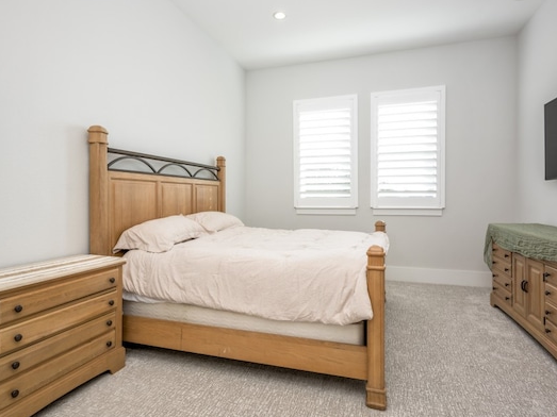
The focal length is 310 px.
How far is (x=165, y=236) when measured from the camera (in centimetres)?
230

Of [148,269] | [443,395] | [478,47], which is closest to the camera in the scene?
[443,395]

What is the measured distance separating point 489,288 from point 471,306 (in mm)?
822

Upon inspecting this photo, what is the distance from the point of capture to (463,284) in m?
3.77

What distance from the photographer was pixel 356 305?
162cm

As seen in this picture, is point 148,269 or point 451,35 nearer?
point 148,269

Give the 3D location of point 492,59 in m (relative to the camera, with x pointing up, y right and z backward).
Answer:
(1.80, 2.58, -3.61)

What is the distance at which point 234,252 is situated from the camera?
2.07 metres

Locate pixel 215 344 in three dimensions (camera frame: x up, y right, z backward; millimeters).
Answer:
(-857, -397, -1980)

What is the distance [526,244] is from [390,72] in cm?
266

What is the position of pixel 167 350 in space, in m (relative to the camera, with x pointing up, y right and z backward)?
(-1.03, -0.81, -2.29)

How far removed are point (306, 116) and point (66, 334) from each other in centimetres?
367

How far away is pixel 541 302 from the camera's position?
2.19m

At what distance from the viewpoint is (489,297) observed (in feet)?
11.0

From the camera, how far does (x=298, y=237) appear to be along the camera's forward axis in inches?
110

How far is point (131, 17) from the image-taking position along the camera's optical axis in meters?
2.59

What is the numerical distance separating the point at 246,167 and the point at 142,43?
88.7 inches

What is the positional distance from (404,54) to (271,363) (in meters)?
3.94

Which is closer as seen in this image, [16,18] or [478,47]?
[16,18]

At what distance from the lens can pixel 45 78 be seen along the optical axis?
6.44ft

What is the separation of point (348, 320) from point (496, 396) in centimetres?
96

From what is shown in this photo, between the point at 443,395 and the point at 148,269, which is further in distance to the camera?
the point at 148,269

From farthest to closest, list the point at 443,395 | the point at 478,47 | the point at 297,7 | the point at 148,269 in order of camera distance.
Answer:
1. the point at 478,47
2. the point at 297,7
3. the point at 148,269
4. the point at 443,395
